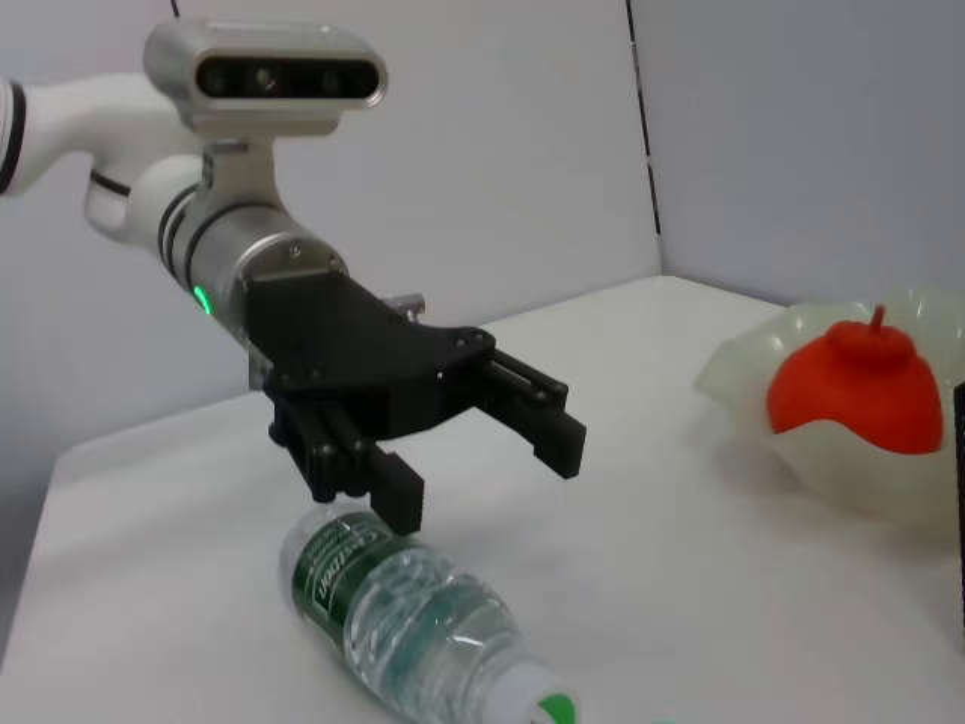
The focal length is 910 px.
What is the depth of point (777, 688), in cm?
35.0
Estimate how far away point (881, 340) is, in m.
0.475
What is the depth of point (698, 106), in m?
0.825
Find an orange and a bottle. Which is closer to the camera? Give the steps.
Orange: at (854, 392), depth: about 47.3 cm
Bottle: at (407, 619), depth: about 35.4 cm
Comparison: 35.4 < 47.3
Answer: bottle
